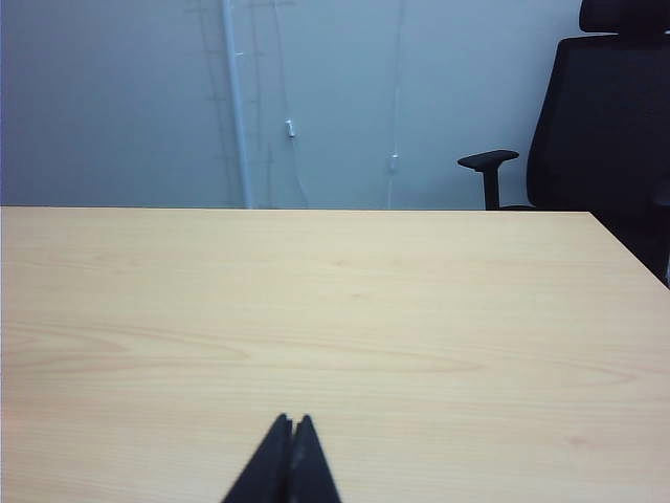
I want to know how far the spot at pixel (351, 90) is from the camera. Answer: Approximately 169 cm
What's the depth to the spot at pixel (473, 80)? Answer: Approximately 162 cm
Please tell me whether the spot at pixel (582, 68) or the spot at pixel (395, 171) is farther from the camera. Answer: The spot at pixel (395, 171)
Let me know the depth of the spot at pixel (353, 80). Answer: Approximately 168 cm
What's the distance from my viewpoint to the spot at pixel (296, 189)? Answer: Approximately 187 cm
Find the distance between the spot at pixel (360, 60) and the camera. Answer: Approximately 165 cm
